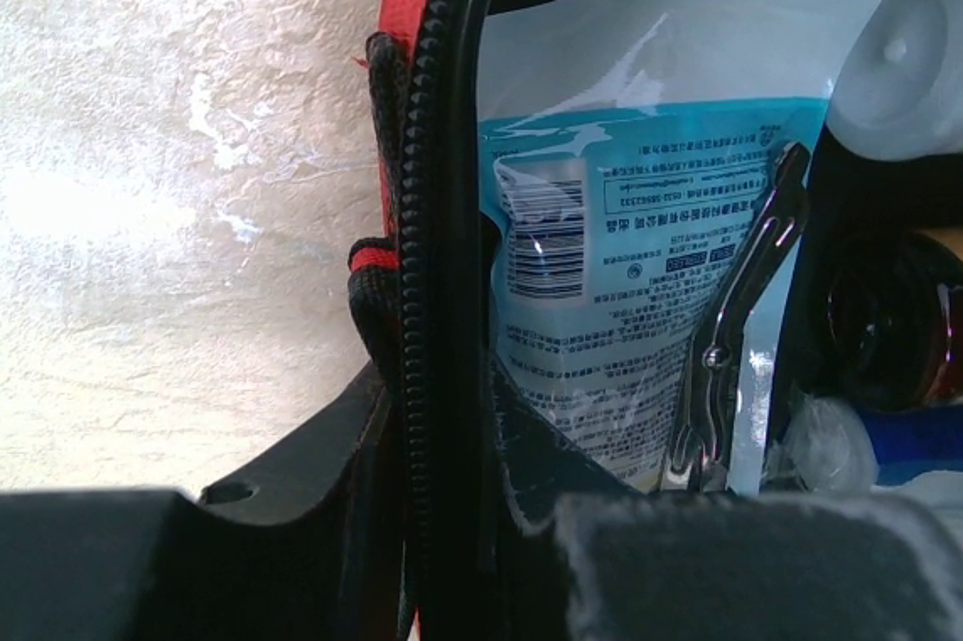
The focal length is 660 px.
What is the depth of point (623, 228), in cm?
13.5
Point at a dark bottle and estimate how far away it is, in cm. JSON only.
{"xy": [916, 304], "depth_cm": 14.7}
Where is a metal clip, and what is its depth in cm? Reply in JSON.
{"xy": [699, 451], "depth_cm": 16.1}
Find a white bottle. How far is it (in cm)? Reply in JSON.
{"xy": [925, 80], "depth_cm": 13.4}
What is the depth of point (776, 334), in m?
0.16
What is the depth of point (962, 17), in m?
0.13
